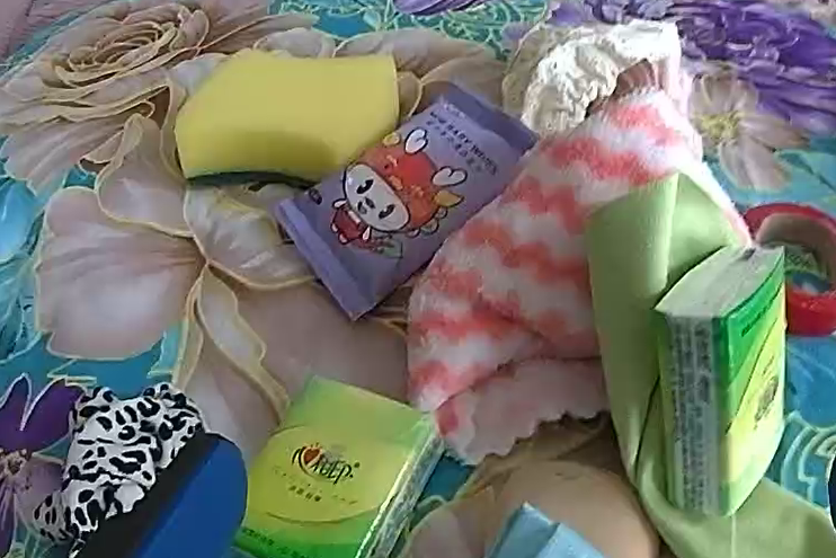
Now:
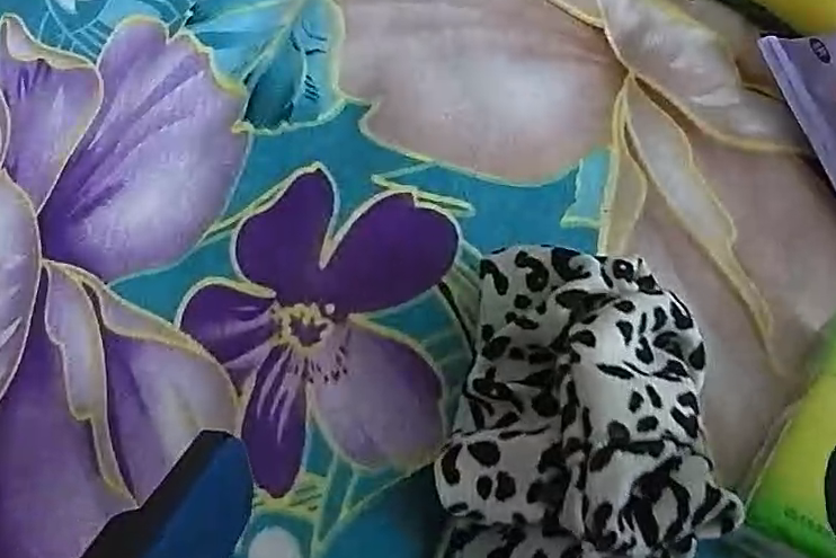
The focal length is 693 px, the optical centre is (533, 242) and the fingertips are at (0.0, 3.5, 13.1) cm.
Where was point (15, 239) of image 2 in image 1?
out of view
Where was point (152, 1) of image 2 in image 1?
out of view
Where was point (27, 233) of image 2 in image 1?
out of view
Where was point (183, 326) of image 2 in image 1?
out of view
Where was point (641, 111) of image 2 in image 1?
[208, 286]
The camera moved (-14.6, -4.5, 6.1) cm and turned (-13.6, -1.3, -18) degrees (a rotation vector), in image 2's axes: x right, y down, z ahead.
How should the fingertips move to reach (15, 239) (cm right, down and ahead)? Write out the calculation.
Same point in image 1: out of view, so can't triangulate
Depth by eye ≈ 13.9 cm
Right of the camera ≈ -13.1 cm
Down from the camera ≈ -0.1 cm
From the fingertips = (right, down, depth) - fingertips = (-13.1, -0.1, 13.9) - (0.0, 3.5, 13.1) = (-13.1, -3.6, 0.8) cm
Between the fingers? no
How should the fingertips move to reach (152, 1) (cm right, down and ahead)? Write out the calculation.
Same point in image 1: out of view, so can't triangulate
Depth by eye ≈ 18.1 cm
Right of the camera ≈ -11.7 cm
Down from the camera ≈ -7.4 cm
From the fingertips = (right, down, depth) - fingertips = (-11.7, -7.4, 18.1) - (0.0, 3.5, 13.1) = (-11.7, -10.9, 5.0) cm
Between the fingers? no
